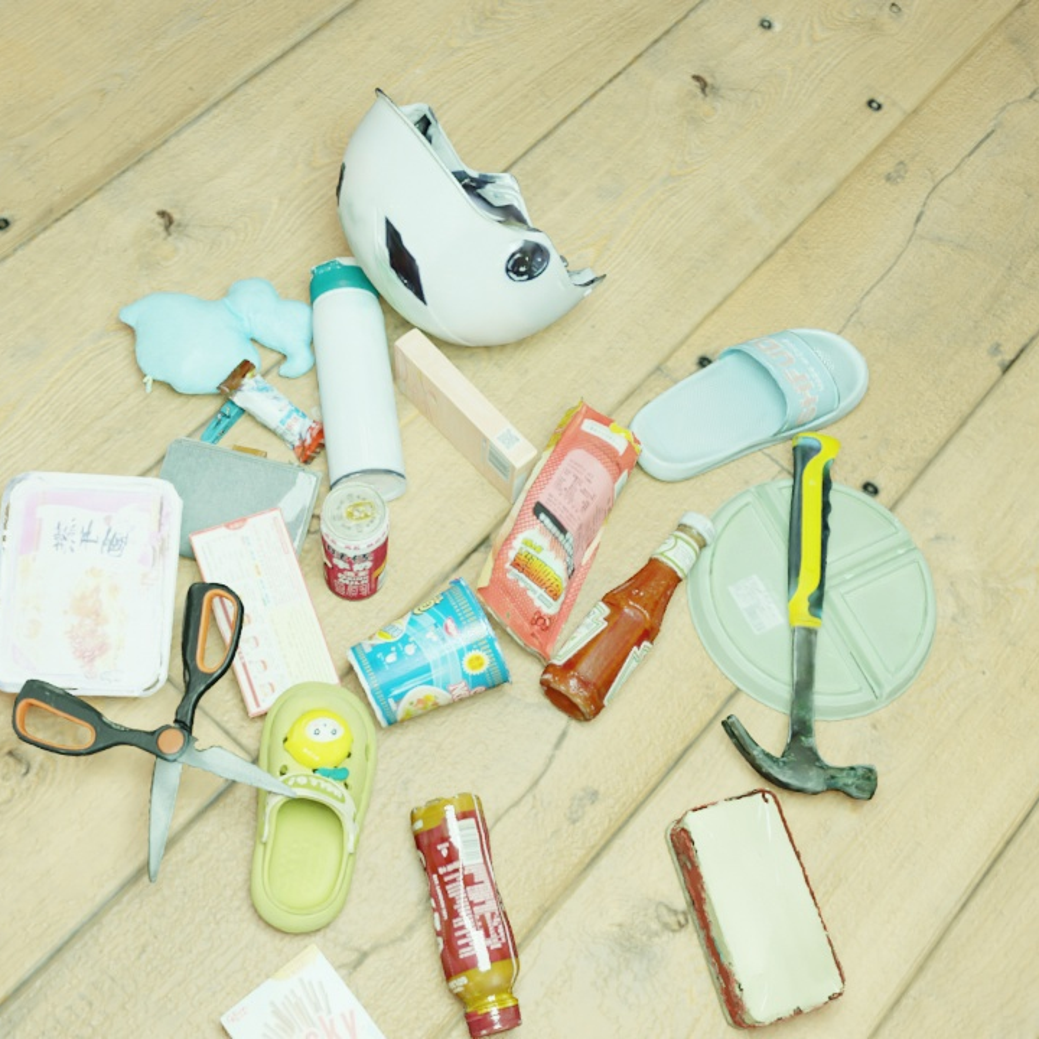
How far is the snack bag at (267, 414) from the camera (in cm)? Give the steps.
Opposite edges: (231, 372), (319, 450)
Physical size ≈ 10.2 cm
Size in pixels = √((319 - 231)² + (450 - 372)²) = 118 px
Focal length ≈ 1320 px
Distance from the camera = focal length · physical size / size in pixels = 1320 · 10.2 / 118 = 114.1 cm
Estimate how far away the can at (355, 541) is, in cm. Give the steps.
Opposite edges: (354, 481), (354, 600)
Physical size ≈ 9.6 cm
Size in pixels = 600 - 481 = 119 px
Distance from the camera = focal length · physical size / size in pixels = 1320 · 9.6 / 119 = 106.5 cm
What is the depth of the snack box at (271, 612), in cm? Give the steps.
Opposite edges: (203, 530), (265, 714)
Physical size ≈ 15.8 cm
Size in pixels = √((265 - 203)² + (714 - 530)²) = 194 px
Distance from the camera = focal length · physical size / size in pixels = 1320 · 15.8 / 194 = 107.5 cm
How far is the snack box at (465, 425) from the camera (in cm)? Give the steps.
Opposite edges: (393, 344), (526, 481)
Physical size ≈ 16.7 cm
Size in pixels = √((526 - 393)² + (481 - 344)²) = 191 px
Distance from the camera = focal length · physical size / size in pixels = 1320 · 16.7 / 191 = 115.4 cm
